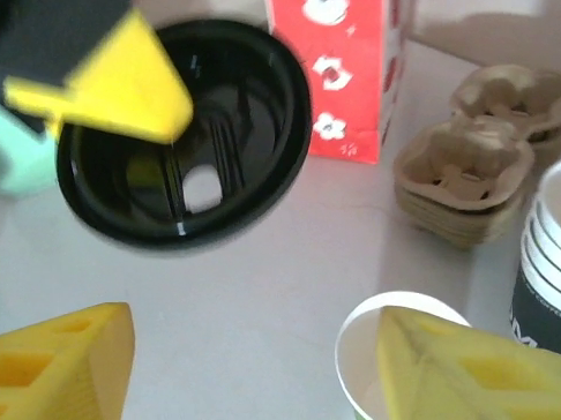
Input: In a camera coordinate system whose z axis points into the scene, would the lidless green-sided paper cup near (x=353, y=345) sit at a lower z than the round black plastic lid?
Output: no
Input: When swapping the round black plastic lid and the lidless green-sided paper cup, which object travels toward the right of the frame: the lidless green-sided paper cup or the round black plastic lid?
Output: the round black plastic lid
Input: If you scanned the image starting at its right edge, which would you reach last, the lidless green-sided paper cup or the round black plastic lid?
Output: the round black plastic lid
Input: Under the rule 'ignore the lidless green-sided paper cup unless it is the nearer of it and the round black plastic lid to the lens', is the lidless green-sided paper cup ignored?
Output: yes
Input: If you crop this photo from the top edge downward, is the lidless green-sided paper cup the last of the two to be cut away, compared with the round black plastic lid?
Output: yes
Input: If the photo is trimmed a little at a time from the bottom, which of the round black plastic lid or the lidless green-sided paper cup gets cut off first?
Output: the lidless green-sided paper cup
